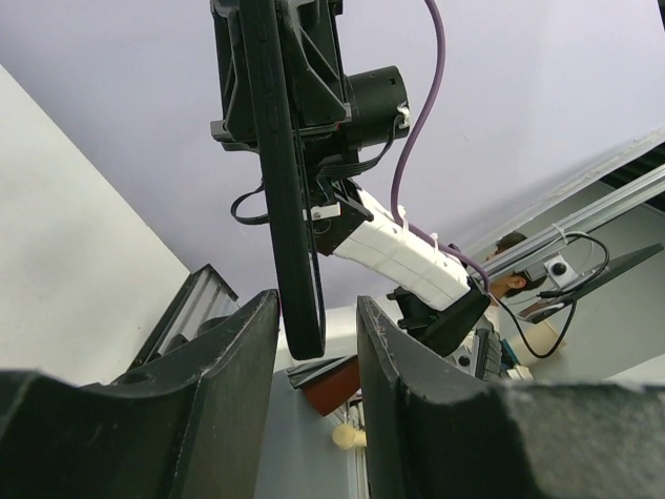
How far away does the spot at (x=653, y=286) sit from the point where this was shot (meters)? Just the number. 2.703
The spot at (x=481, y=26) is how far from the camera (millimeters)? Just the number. 684
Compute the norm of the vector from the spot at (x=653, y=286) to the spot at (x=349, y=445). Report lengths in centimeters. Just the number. 277.8
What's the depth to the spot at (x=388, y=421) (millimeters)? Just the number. 68
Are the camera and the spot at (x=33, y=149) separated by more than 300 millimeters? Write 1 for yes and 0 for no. 1
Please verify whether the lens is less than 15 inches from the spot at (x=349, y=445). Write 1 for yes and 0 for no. 0
